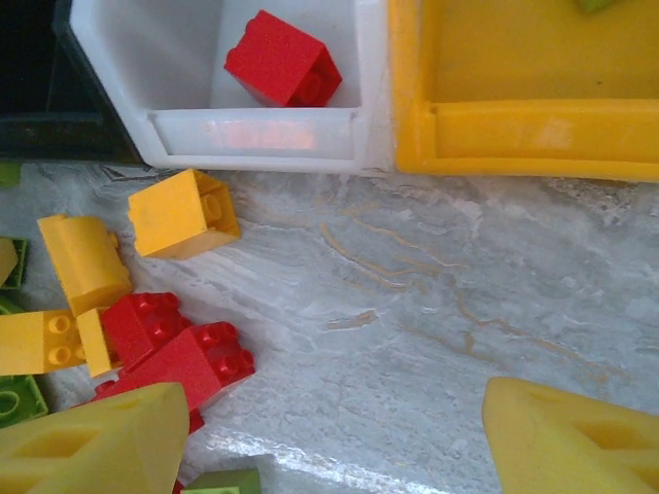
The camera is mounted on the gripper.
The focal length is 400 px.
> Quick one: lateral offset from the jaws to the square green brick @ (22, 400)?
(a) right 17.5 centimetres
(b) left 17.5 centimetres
b
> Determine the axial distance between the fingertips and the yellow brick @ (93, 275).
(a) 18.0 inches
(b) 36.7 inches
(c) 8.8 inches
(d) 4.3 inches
d
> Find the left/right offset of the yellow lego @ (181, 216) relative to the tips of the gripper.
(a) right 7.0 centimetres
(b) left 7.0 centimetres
b
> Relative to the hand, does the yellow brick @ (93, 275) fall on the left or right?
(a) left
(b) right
a
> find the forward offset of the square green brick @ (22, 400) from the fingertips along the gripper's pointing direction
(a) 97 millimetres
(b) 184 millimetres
a
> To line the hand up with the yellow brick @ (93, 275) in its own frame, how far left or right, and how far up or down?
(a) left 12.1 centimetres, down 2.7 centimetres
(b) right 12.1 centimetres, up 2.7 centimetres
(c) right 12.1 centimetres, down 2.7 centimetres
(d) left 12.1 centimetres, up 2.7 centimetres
a
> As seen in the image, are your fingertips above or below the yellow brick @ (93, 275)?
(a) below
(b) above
a
